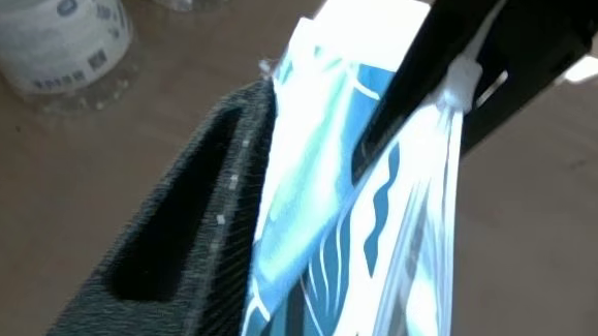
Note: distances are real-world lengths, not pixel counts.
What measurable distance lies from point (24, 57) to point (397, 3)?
19.9 cm

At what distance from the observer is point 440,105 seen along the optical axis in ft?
0.541

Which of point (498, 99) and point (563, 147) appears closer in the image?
point (498, 99)

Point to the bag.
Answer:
[315, 212]

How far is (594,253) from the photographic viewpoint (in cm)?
29.6

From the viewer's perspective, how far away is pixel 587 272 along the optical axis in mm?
292

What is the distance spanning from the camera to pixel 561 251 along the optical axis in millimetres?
297

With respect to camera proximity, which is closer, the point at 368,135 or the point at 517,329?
the point at 368,135

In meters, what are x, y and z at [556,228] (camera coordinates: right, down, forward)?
(0.119, 0.029, 0.303)

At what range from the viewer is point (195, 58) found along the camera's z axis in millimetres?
387

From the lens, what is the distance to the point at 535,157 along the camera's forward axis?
322mm

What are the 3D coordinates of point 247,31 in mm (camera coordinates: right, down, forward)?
(-30, -79, 393)

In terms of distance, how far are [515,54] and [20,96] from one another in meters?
0.307

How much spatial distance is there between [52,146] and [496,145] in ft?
0.748

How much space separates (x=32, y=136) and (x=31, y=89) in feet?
0.097

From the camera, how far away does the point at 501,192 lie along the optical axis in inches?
12.39

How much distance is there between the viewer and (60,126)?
1.225 ft

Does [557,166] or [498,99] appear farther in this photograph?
[557,166]
